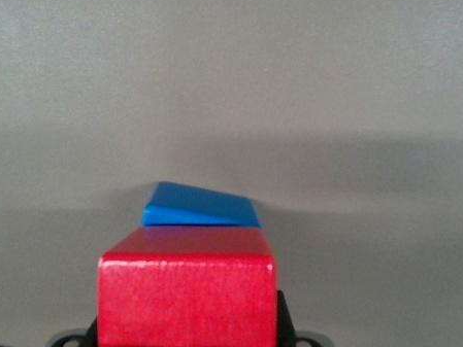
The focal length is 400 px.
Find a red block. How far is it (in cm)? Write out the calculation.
Position in the image: (189, 299)
Edge pixels: (98, 319), (275, 319)
Span in pixels = 275 − 98 = 177 px
True span ≈ 5.3 cm
Distance = focal length × true span / span in pixels = 400 × 5.3 / 177 = 12.0 cm
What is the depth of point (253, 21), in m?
0.20
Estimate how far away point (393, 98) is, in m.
0.21
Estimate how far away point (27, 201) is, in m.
0.21
